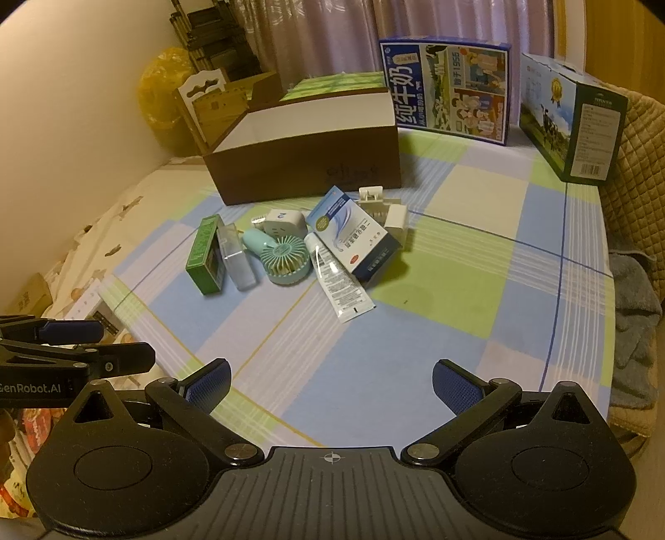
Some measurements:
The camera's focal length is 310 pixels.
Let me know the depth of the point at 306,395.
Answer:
0.306 metres
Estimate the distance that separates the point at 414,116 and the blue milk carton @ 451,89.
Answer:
0.119 metres
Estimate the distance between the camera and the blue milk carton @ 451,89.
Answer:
0.520 metres
